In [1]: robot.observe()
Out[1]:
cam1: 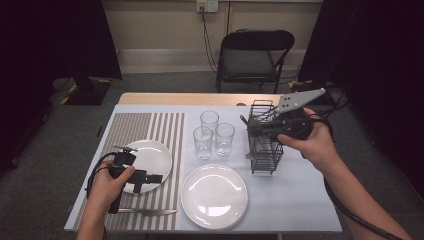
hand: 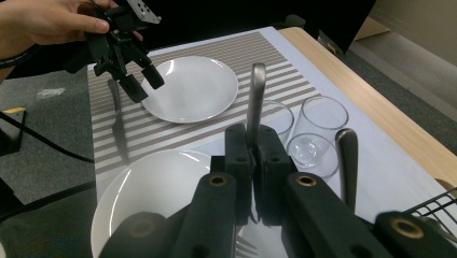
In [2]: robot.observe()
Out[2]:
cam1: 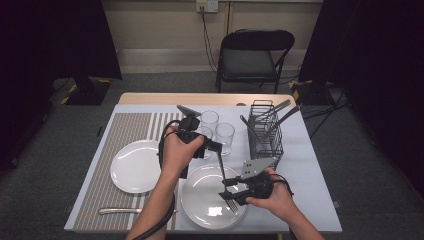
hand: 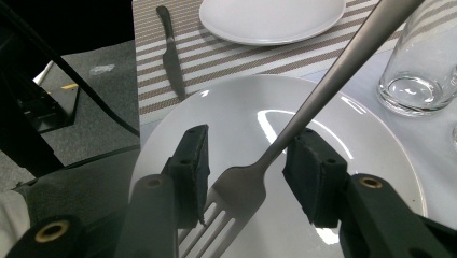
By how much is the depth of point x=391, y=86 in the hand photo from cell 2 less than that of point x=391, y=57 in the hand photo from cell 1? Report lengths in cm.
149.5
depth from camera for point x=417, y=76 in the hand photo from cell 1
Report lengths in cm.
156.1
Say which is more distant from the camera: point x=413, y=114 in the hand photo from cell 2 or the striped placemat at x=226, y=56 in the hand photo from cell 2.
striped placemat at x=226, y=56 in the hand photo from cell 2
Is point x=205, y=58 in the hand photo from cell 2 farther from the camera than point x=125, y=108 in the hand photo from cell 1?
No
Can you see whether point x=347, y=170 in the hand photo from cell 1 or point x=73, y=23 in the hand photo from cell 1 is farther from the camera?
point x=73, y=23 in the hand photo from cell 1
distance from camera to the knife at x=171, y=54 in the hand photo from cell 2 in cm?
30.7
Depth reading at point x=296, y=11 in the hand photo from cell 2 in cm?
33.8
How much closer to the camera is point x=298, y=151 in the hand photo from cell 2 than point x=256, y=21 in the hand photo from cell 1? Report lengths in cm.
157.9
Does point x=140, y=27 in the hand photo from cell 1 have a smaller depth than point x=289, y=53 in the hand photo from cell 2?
No
